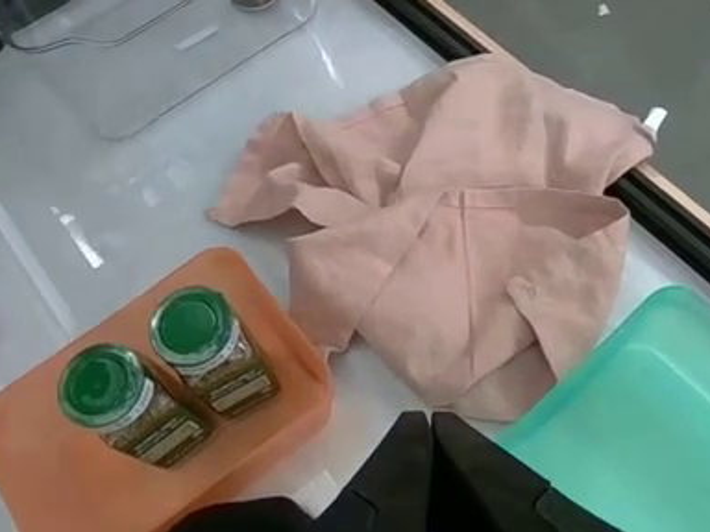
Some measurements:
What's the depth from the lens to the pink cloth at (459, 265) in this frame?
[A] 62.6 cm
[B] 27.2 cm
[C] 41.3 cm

[C]

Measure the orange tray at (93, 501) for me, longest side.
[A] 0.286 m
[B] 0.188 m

[B]

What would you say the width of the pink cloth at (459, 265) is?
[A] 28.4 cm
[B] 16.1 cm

[A]

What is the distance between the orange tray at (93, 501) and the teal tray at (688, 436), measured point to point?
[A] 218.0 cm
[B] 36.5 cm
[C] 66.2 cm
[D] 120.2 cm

[B]

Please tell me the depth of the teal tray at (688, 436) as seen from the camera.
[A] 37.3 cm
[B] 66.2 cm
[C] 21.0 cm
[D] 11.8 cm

[A]

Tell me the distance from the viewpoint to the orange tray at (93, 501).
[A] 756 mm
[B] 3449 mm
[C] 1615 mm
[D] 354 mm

[D]

